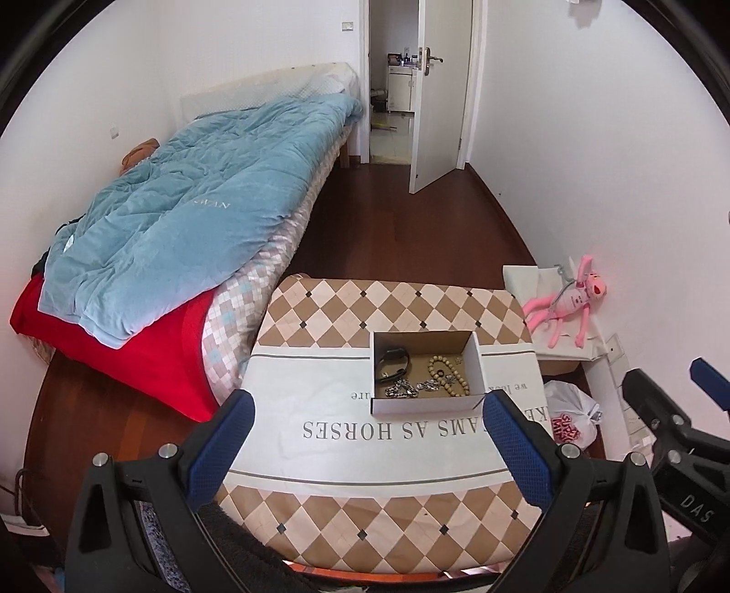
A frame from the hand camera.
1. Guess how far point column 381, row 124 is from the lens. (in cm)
337.7 centimeters from the camera.
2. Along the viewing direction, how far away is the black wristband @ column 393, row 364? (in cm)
The depth is 50.6 centimeters.
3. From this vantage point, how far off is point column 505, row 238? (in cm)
Depth: 156.8 centimeters.
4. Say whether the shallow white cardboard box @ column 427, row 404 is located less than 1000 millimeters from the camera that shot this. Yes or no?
yes
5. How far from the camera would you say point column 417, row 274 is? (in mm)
The camera is 1342 millimeters from point column 417, row 274.
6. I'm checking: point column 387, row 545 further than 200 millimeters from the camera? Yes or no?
yes
